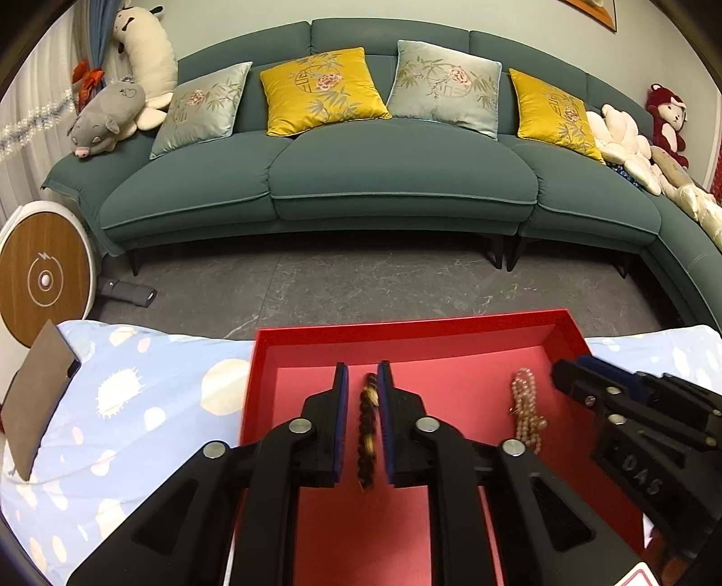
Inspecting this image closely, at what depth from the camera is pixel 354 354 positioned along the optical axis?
0.200m

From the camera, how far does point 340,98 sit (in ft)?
2.461

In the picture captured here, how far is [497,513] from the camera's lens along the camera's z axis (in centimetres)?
5.2

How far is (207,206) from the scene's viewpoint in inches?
24.46

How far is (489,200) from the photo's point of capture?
61.1 cm

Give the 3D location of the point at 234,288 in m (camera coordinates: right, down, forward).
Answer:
(-0.412, -0.047, 0.837)

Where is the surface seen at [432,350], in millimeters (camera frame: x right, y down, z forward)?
(53, 35, 203)

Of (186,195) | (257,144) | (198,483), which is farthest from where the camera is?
(257,144)

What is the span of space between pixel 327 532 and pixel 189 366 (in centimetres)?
17.3

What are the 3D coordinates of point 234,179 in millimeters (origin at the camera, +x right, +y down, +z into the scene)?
(-326, -315, 609)

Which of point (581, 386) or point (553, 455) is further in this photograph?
point (553, 455)

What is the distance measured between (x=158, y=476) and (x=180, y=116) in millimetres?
1189

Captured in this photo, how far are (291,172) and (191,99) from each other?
70.8 cm

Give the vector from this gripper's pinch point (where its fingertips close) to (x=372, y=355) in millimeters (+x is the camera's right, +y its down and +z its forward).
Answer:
(8, 3, 72)

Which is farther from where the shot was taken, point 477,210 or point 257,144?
point 257,144

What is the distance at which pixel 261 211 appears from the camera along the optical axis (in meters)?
0.661

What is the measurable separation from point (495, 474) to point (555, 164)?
0.922 meters

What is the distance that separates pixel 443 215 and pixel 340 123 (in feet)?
1.549

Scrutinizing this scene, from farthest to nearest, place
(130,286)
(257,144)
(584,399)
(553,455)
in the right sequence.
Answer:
(130,286), (257,144), (553,455), (584,399)

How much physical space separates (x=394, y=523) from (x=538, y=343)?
0.612 ft

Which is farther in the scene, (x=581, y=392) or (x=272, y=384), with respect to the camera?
(x=272, y=384)

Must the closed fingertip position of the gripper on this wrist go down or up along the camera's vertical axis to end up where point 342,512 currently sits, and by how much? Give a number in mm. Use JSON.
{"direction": "down", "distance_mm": 94}

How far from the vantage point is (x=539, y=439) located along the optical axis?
0.158 m

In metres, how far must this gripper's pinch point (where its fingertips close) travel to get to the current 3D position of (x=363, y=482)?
0.081

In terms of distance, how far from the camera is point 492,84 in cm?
72.4

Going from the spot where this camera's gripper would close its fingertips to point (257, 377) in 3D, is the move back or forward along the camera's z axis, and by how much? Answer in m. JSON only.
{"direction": "forward", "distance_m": 0.032}

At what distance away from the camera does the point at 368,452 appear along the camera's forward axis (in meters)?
0.163
